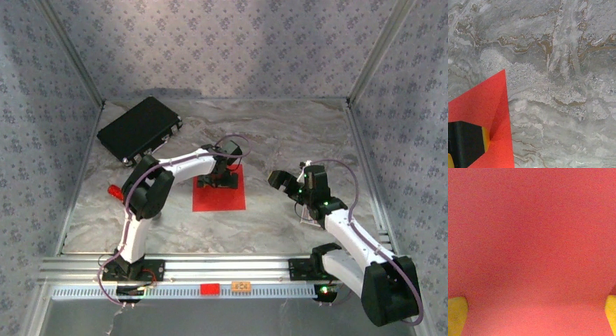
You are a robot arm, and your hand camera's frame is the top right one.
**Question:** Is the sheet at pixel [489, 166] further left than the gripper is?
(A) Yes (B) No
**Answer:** (A)

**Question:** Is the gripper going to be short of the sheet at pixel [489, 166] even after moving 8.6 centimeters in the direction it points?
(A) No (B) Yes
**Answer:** (B)

